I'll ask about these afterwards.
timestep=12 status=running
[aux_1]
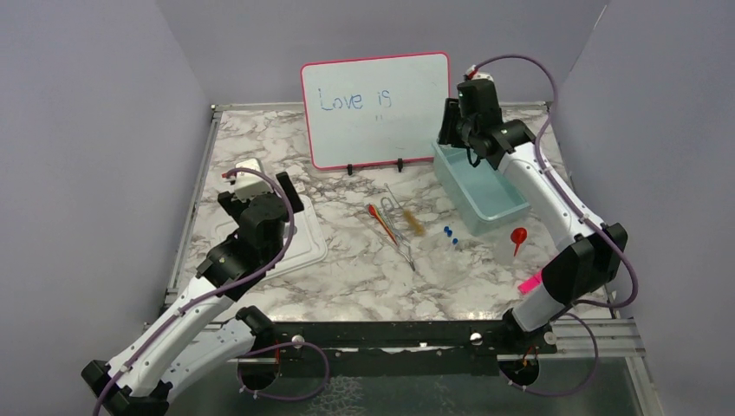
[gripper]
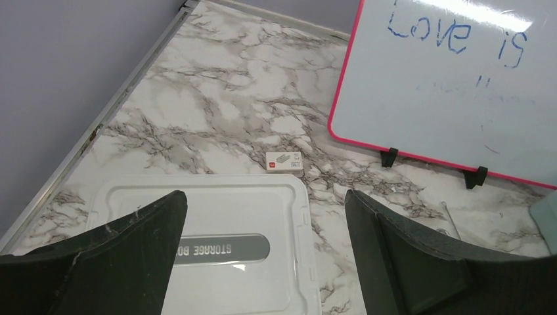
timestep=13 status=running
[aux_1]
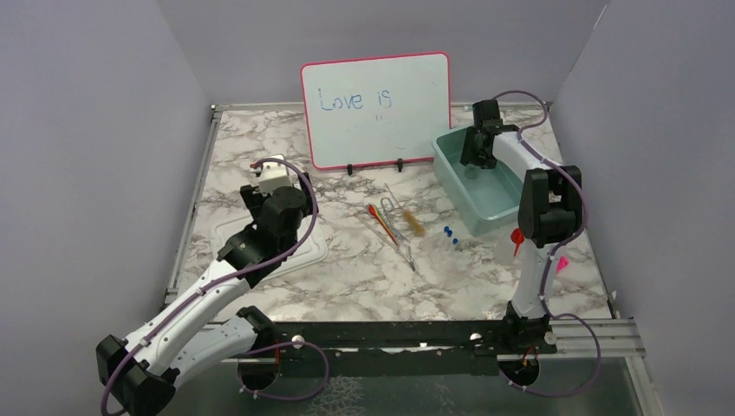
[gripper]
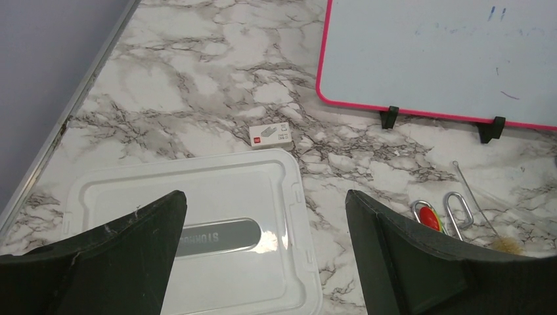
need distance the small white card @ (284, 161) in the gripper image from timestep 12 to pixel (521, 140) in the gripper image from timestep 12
14.7 inches

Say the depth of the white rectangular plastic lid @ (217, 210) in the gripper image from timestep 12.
That's 15.3 inches.

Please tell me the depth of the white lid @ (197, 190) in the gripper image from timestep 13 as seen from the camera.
Its depth is about 14.1 inches.

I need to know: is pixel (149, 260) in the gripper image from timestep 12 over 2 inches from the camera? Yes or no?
Yes

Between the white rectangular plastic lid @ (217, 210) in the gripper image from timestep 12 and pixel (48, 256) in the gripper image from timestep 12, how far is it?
Around 13.0 inches.

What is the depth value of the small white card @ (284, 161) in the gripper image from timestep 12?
Approximately 17.0 inches.

